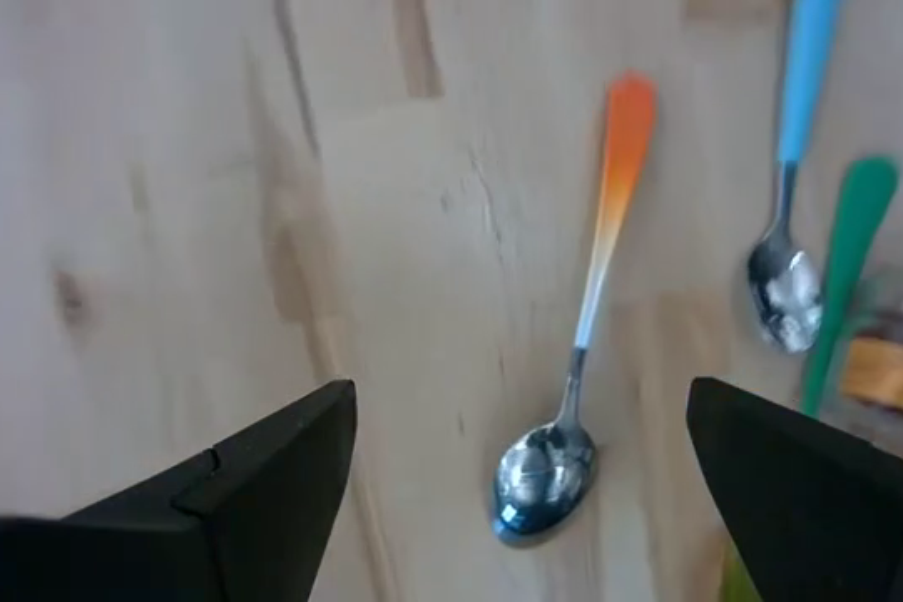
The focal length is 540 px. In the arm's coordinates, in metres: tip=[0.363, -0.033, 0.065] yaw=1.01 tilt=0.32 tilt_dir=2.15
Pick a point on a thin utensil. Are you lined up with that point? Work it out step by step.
Thin utensil: pixel (544, 475)
Where the gripper would land: (475, 347)
Gap right in the image ~ 0.022 m
Gap up in the image ~ -0.044 m
Image right, in the arm's axes = (cos(yaw), sin(yaw)) = (cos(1.01), sin(1.01)) = (0.532, 0.847)
Image up, in the arm's axes = (-sin(yaw), cos(yaw)) = (-0.847, 0.532)
Move = gap right * image right + gap up * image up = 0.022 * (0.532, 0.847) + (-0.044) * (-0.847, 0.532) = (0.049, -0.005) m
New position = tip + move = (0.363, -0.033) + (0.049, -0.005) = (0.412, -0.038) m
Distance to move = sqrt(0.049**2 + (-0.005)**2) = 0.049 m
Lined up (within 0.02 m)? 0.049 >= 0.02, so no
